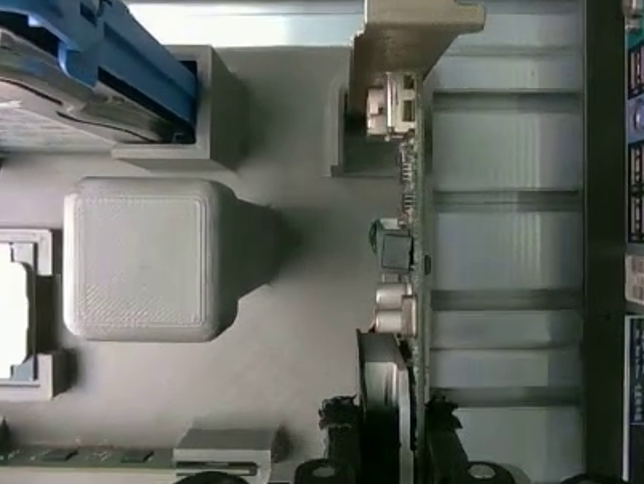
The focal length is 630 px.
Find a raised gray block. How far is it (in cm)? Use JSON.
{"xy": [146, 257], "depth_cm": 10.8}
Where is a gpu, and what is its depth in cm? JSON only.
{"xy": [390, 457], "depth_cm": 13.8}
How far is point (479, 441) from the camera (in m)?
0.255
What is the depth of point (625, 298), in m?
0.238
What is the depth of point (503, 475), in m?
0.109
